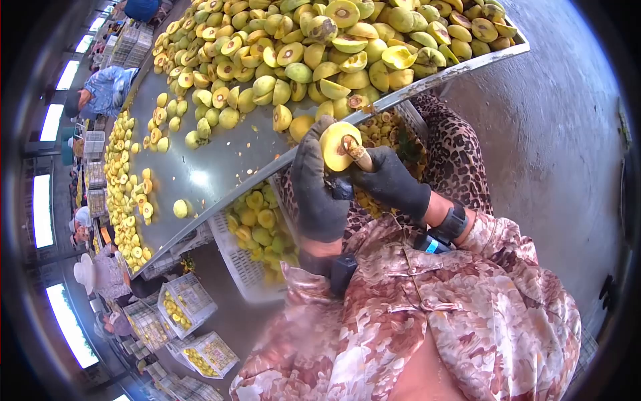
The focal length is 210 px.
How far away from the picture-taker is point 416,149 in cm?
61.2

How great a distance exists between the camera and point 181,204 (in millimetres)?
569

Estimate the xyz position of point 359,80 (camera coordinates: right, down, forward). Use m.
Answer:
(0.067, -0.230, 0.351)

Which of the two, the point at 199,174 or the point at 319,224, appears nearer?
the point at 319,224

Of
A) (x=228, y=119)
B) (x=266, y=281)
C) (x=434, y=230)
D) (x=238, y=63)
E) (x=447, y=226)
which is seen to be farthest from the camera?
(x=266, y=281)

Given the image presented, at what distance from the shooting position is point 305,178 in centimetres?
26.4

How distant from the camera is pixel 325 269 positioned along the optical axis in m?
0.293

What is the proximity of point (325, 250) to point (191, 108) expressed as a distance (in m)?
0.673

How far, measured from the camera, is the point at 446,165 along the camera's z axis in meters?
0.386

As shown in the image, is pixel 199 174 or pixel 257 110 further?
pixel 199 174

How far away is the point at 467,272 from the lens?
17.2 cm

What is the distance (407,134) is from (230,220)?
698mm

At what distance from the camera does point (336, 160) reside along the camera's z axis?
0.913 feet

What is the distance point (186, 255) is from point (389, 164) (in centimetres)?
144.6

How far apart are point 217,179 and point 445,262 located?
22.68 inches

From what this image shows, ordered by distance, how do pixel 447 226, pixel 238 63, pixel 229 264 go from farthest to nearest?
pixel 229 264 → pixel 238 63 → pixel 447 226

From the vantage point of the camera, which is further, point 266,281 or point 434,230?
point 266,281

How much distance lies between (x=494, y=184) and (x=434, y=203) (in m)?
0.687

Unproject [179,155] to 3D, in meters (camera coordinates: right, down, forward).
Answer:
(-0.508, -0.149, 0.574)

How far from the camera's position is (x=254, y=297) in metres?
0.733

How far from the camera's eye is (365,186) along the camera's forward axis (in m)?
0.280

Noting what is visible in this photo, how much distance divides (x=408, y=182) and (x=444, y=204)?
63 millimetres

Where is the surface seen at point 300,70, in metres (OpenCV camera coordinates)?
(-0.050, -0.259, 0.356)
